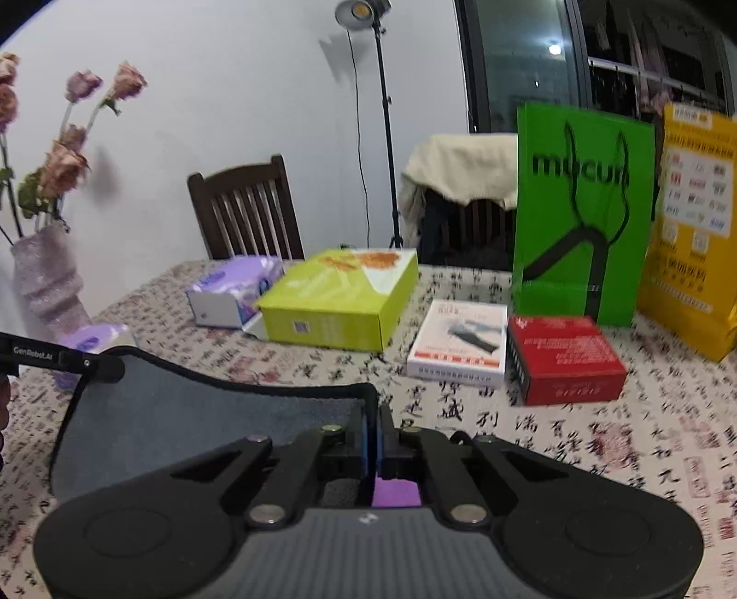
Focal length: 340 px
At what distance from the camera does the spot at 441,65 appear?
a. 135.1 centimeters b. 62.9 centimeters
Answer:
a.
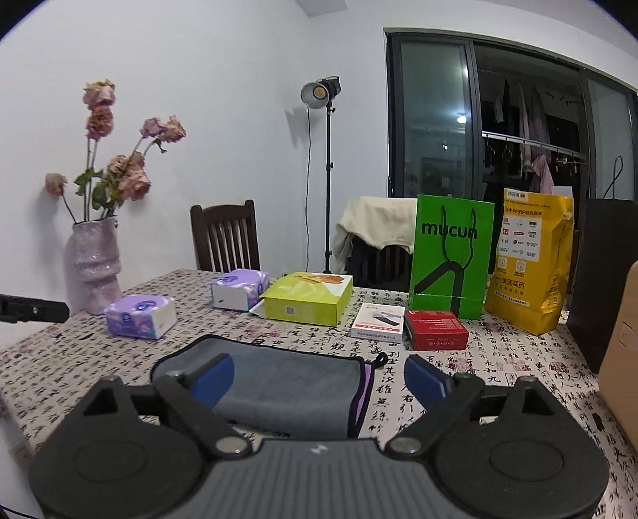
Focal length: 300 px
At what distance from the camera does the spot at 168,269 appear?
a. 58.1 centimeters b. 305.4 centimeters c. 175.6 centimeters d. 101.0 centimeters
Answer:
d.
